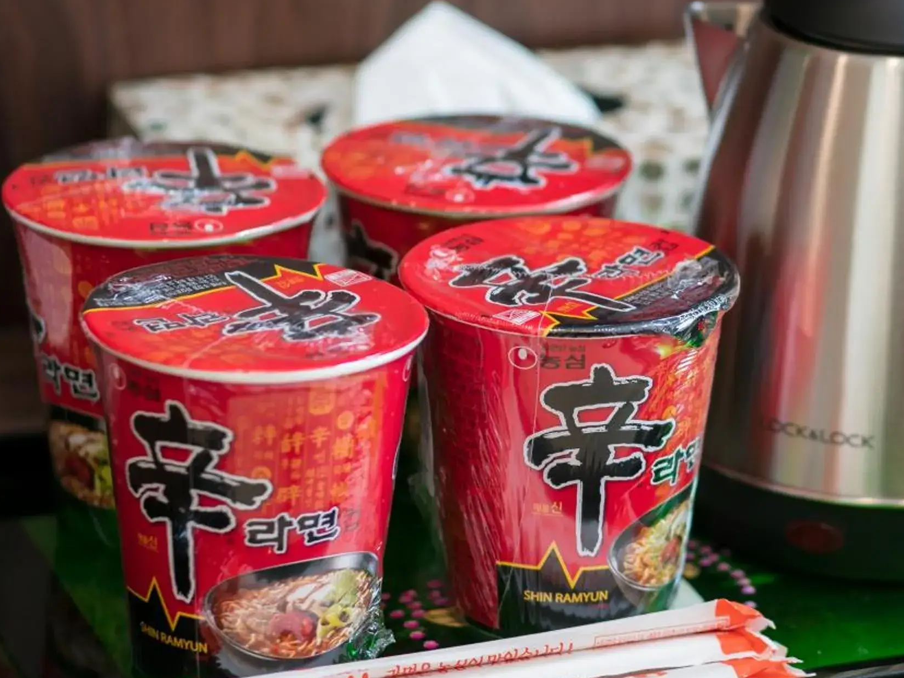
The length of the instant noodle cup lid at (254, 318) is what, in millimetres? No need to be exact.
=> 92 millimetres
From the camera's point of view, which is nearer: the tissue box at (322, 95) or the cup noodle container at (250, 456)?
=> the cup noodle container
